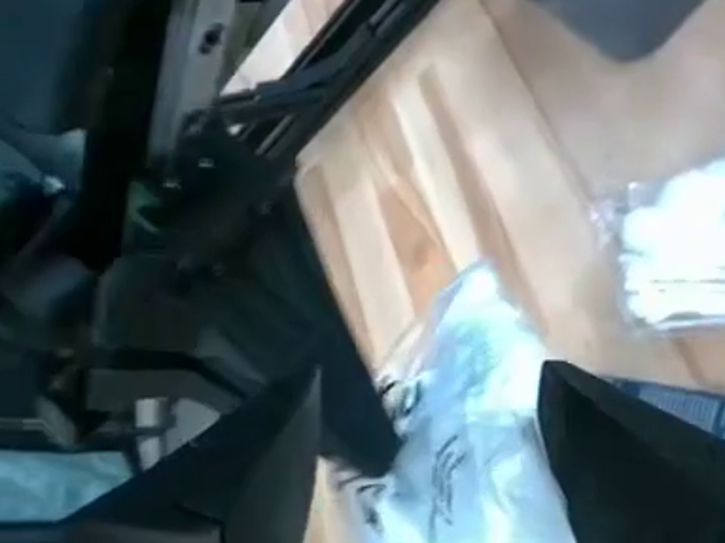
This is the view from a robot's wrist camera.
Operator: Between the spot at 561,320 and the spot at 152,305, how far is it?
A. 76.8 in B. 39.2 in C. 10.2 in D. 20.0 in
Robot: C
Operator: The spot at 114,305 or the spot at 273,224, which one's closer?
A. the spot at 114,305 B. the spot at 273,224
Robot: A
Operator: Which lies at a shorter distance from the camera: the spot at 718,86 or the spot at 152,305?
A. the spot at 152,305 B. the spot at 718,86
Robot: A
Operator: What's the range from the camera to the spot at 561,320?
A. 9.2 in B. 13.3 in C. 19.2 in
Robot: B
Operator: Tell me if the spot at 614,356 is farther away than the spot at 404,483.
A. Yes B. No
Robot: A
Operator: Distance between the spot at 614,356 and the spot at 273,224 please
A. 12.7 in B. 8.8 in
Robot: B
